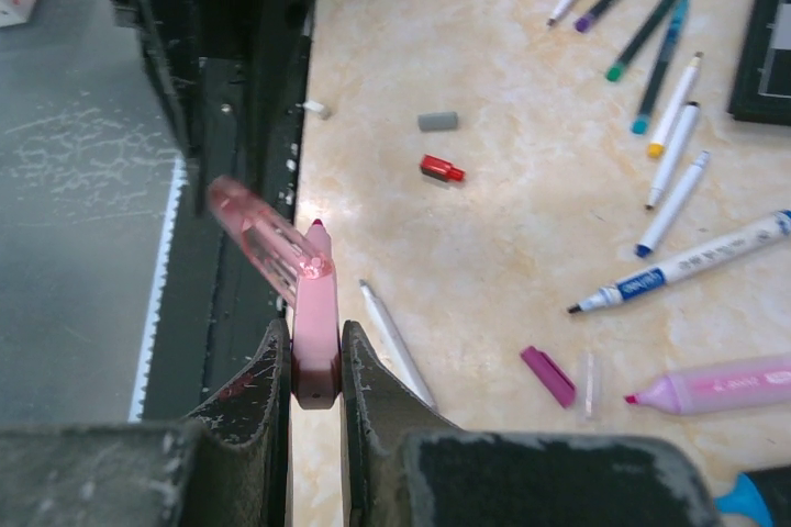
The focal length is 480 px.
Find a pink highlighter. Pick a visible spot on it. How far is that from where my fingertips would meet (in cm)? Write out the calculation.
Where the fingertips would meet: pixel (322, 332), depth ≈ 14.9 cm
Pink highlighter: pixel (747, 383), depth ≈ 26.1 cm
Ahead = object depth - fingertip depth = 26.1 - 14.9 = 11.2 cm
Right of the fingertips ≈ 23.3 cm
Down from the fingertips ≈ 4.5 cm
Distance = √(ahead² + right² + down²) = √(11.2² + 23.3² + 4.5²) = 26.2 cm
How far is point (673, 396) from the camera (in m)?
0.27
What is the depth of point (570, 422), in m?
0.29
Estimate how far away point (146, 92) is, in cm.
51.2
